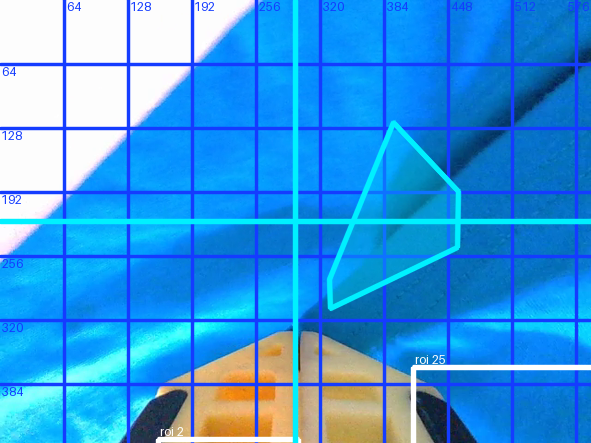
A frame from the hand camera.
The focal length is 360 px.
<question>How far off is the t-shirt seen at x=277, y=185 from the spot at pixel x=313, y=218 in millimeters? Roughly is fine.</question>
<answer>~16mm</answer>
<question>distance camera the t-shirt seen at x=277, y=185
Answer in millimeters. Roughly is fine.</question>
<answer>~110mm</answer>
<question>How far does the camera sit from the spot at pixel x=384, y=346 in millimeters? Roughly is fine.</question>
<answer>~119mm</answer>
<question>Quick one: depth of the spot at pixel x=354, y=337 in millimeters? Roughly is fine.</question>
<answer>~117mm</answer>
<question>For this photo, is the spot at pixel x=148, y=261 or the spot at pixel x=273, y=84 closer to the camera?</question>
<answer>the spot at pixel x=273, y=84</answer>
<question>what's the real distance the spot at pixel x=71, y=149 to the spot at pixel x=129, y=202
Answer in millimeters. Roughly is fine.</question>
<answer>~24mm</answer>
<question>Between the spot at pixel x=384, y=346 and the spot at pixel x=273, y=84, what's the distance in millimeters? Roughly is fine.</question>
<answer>~89mm</answer>
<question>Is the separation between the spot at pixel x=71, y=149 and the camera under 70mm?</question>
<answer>no</answer>
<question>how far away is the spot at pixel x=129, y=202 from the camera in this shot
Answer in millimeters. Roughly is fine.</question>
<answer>~113mm</answer>
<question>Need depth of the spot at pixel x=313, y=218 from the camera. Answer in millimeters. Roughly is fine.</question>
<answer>~114mm</answer>
